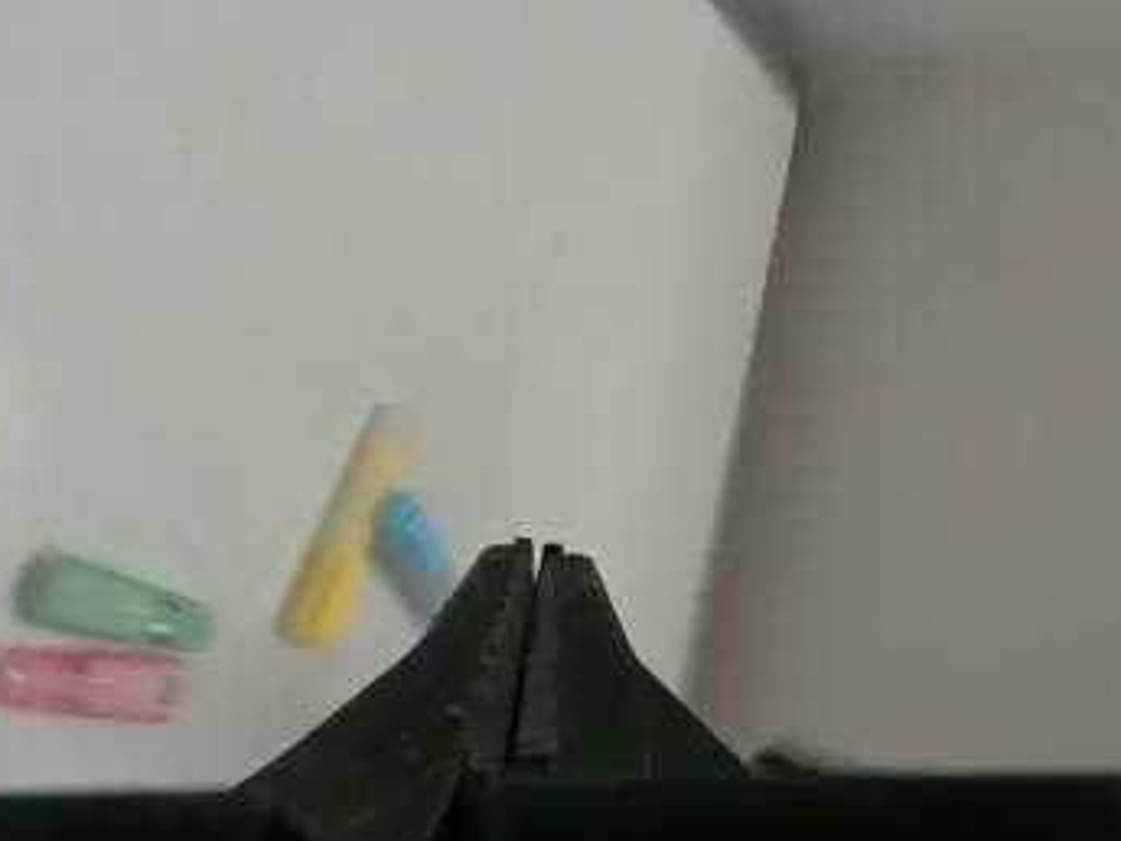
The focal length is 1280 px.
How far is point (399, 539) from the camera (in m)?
0.600
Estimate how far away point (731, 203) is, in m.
0.869
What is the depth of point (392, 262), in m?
0.594
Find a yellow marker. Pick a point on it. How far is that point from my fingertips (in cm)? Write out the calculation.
Where the fingertips would meet: pixel (537, 575), depth ≈ 14.9 cm
Yellow marker: pixel (334, 568), depth ≈ 56.9 cm
Forward = object depth - fingertip depth = 56.9 - 14.9 = 42.0 cm
Right of the fingertips ≈ -11.0 cm
Down from the fingertips ≈ 4.9 cm
Straight-line distance = √(forward² + right² + down²) = √(42.0² + (-11.0)² + 4.9²) = 43.7 cm
